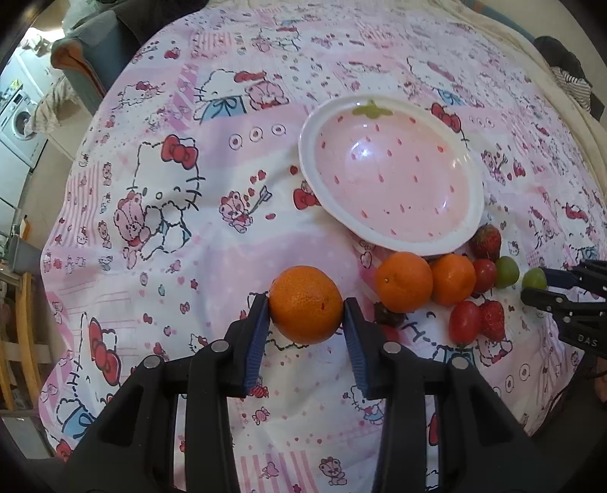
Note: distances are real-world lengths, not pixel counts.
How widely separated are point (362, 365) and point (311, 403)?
101mm

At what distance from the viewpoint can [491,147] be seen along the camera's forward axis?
0.225 meters

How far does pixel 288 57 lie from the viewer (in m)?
0.273

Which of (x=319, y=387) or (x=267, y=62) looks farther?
(x=267, y=62)

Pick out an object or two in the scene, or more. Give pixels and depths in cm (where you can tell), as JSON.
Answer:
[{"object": "pink cartoon-print cloth", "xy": [182, 212], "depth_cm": 19.2}, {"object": "washing machine", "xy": [19, 121]}, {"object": "orange mandarin", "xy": [304, 315], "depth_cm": 10.4}]

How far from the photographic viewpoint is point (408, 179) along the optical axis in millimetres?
222

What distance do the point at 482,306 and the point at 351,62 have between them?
1.205 feet

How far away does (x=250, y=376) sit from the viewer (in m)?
0.070

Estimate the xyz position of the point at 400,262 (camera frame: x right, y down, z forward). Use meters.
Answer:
(0.065, 0.013, 0.151)

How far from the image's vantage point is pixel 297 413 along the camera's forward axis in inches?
5.45

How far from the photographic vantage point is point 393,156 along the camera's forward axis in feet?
0.755

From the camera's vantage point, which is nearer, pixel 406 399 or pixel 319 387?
pixel 406 399

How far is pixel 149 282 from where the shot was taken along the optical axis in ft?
0.485

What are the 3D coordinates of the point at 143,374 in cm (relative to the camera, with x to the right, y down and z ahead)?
(-5.4, 4.4, 5.5)

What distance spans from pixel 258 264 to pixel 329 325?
0.263 ft

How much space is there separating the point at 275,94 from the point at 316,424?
1.037 ft

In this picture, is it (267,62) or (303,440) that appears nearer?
(303,440)

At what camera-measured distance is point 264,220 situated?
19.2cm
